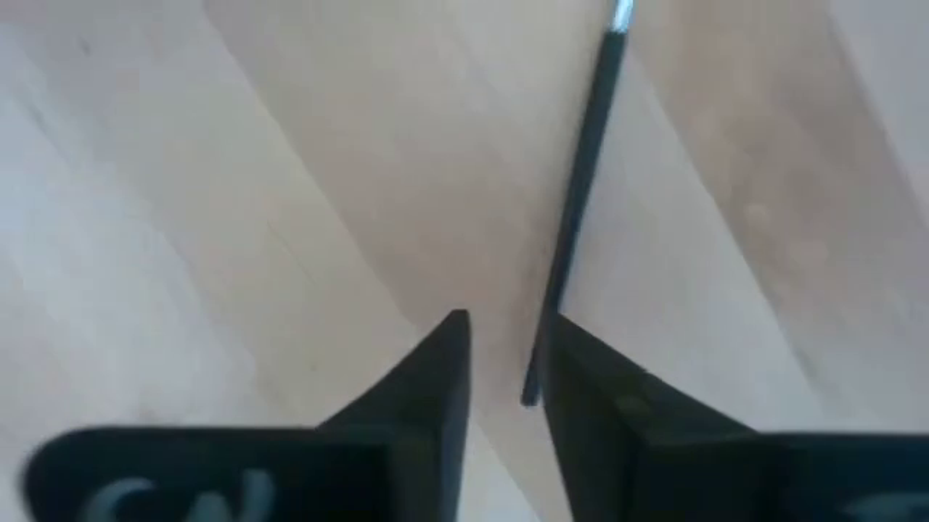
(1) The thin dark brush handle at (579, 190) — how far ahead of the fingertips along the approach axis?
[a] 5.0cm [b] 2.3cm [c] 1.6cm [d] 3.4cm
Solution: [d] 3.4cm
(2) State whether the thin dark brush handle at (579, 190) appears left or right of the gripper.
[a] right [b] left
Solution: [a] right
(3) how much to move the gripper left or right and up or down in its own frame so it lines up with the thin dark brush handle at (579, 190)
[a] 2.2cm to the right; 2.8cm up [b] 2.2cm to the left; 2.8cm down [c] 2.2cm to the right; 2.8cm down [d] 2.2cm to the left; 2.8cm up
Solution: [a] 2.2cm to the right; 2.8cm up
